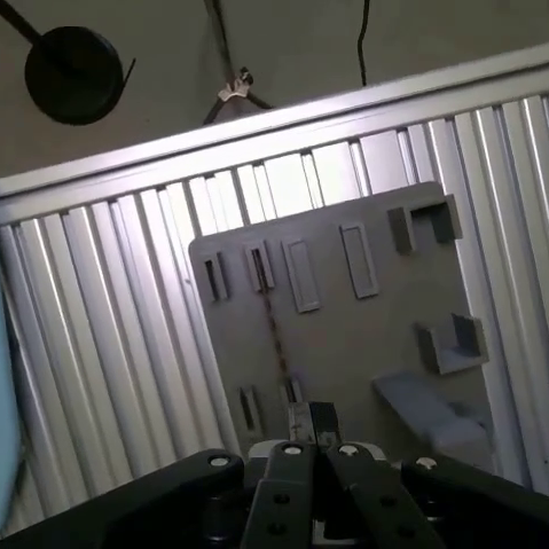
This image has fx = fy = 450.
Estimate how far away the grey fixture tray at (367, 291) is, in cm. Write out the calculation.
Physical size ≈ 20.6 cm
Opposite edges: (219, 368), (467, 306)
Size in pixels = √((467 - 219)² + (368 - 306)²) = 256 px
Depth = focal length · physical size / size in pixels = 450 · 20.6 / 256 = 36.2 cm
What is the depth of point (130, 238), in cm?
36.0
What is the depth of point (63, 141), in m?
1.144
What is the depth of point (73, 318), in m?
0.362
